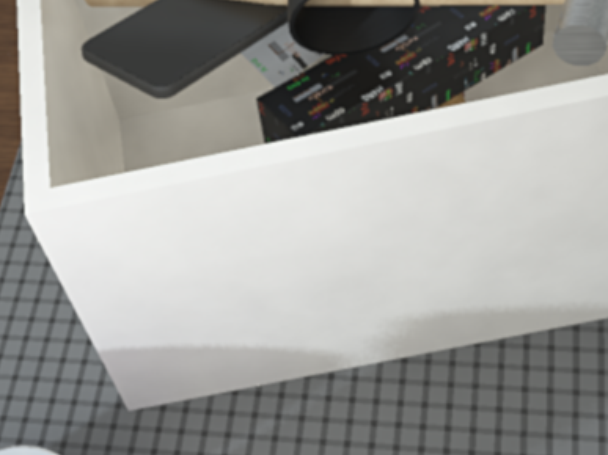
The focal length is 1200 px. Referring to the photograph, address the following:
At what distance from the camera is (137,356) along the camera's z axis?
28.24 inches

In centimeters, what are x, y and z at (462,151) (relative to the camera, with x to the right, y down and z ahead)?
(7.9, -3.8, 60.8)

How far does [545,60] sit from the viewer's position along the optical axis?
89.5cm

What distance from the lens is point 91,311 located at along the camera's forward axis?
0.67 metres

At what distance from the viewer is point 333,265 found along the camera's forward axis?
67.2 cm

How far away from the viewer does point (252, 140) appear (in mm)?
884

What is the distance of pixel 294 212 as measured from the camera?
2.054 feet

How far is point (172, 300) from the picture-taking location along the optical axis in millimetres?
674

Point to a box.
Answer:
(402, 69)

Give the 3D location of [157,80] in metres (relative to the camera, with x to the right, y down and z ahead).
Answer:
(-0.081, -0.081, 0.661)

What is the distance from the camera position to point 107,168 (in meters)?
0.80
